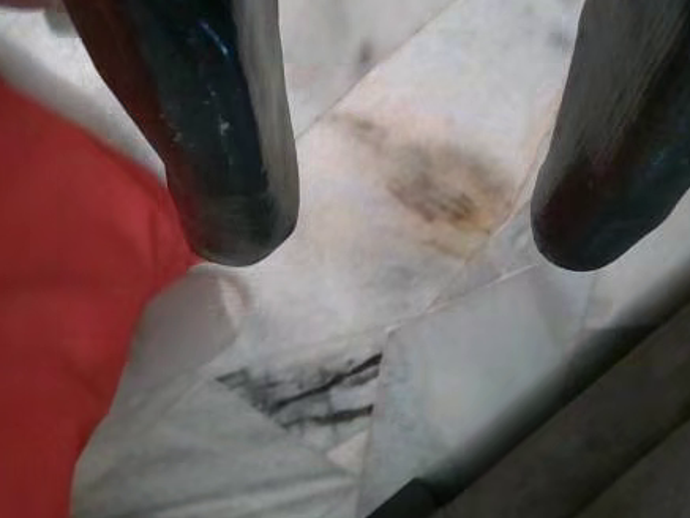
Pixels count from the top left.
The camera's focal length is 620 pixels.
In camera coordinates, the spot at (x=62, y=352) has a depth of 44.1 cm.
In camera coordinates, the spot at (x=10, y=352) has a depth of 40.2 cm.
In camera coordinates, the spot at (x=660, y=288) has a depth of 85.8 cm.
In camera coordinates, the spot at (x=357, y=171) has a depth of 67.5 cm.
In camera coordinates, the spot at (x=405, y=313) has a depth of 76.9 cm.
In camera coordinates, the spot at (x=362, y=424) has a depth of 82.7 cm.
